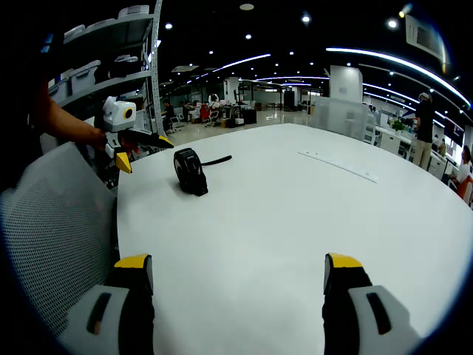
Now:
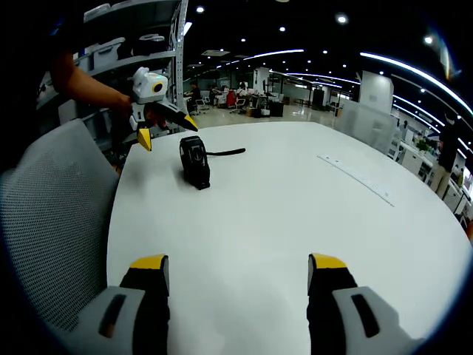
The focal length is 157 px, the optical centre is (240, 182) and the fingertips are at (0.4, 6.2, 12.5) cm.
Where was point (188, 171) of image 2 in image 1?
[185, 181]
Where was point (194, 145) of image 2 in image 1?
[188, 156]
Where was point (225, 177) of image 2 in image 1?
[220, 183]
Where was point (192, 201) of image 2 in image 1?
[194, 207]
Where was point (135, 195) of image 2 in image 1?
[136, 210]
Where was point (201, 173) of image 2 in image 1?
[199, 180]
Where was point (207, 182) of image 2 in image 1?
[205, 188]
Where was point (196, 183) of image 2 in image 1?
[195, 190]
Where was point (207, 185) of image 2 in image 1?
[206, 191]
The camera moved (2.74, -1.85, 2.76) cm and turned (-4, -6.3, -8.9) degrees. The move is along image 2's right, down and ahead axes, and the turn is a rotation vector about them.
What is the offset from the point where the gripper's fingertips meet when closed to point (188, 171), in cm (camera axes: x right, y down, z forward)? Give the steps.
Match in image 1: (185, 181)
Lens distortion: small
Corrected for the turn = (185, 181) rotated by (4, 6.3, 8.9) degrees = (205, 163)
Shift in x = 205 - 188 = 17 px
Pixels from centre = 205 - 240 = -35 px
Depth = (focal length * move right - pixels from centre * move ahead) / shift = (157 * 2.74 - (-35) * 2.76) / 17 = (430.18 - (-96.6)) / 17 = 526.78 / 17 = 31.0 cm
Right of the camera ~ -10.7 cm
Down from the camera ~ -2.4 cm
From the fingertips = (right, down, depth) - fingertips = (-10.7, -2.4, 31.0) - (0.4, 6.2, 12.5) = (-11.1, -8.6, 18.5) cm
Between the fingers? no
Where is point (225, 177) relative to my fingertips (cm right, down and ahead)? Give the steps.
Match in image 1: (220, 183)
Lens distortion: small
Corrected for the turn = (220, 183) rotated by (4, 6.3, 8.9) degrees = (238, 170)
Shift in x = 238 - 225 = 13 px
Pixels from centre = 238 - 240 = -2 px
Depth = (focal length * move right - pixels from centre * move ahead) / shift = (157 * 2.74 - (-2) * 2.76) / 13 = (430.18 - (-5.52)) / 13 = 435.7 / 13 = 33.5 cm
Right of the camera = (x - centre x) * depth / focal length = (225 - 240) * 33.5 / 157 = -3.2 cm
Down from the camera = (y - centre y) * depth / focal length = (177 - 182) * 33.5 / 157 = -1.1 cm
From the fingertips = (right, down, depth) - fingertips = (-3.2, -1.1, 33.5) - (0.4, 6.2, 12.5) = (-3.6, -7.3, 21.0) cm
Between the fingers? no
